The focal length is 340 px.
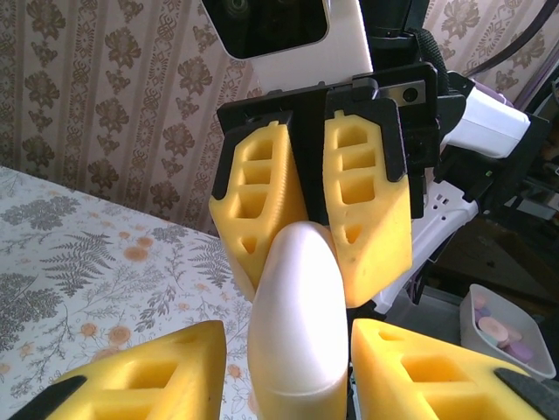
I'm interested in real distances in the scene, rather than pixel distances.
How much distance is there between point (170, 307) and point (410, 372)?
1.690 feet

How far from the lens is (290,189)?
0.123 meters

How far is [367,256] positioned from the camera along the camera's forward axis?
0.090m

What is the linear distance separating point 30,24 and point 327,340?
81.9cm

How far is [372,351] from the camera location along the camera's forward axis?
0.073m

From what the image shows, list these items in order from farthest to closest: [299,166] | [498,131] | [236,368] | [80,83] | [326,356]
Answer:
[80,83], [236,368], [498,131], [299,166], [326,356]

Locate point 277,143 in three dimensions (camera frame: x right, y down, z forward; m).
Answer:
(-0.002, -0.025, 0.126)

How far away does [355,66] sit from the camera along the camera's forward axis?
0.143 meters

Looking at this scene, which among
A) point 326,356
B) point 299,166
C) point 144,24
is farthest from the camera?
point 144,24

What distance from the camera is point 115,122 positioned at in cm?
70.0

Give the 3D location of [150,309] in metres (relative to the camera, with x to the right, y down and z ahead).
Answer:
(-0.199, 0.149, 0.512)

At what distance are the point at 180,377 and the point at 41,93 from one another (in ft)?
2.678

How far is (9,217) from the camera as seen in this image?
22.27 inches

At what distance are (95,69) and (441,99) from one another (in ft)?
2.181

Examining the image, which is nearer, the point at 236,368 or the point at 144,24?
the point at 236,368

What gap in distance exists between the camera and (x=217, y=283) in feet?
2.022

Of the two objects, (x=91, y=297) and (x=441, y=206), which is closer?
(x=441, y=206)

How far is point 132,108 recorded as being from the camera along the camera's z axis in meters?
0.686

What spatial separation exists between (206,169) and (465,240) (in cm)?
114.6

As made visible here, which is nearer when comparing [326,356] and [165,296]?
[326,356]

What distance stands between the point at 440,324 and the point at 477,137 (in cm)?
55.1

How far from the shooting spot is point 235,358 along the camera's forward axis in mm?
493

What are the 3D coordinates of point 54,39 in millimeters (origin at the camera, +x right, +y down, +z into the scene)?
(-429, -321, 634)
